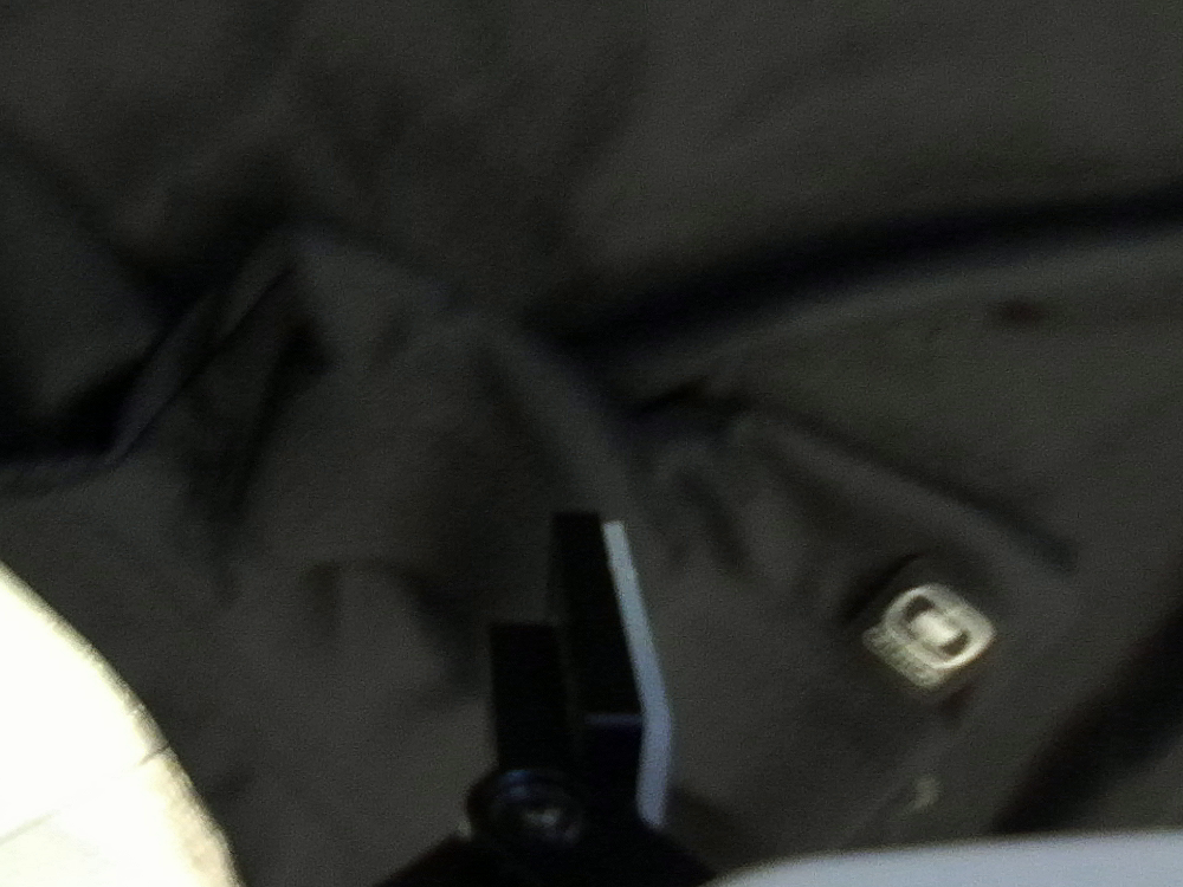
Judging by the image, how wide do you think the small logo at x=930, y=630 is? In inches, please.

Best guess: 0.8 inches.

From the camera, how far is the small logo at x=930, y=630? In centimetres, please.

That's 23.6 centimetres.

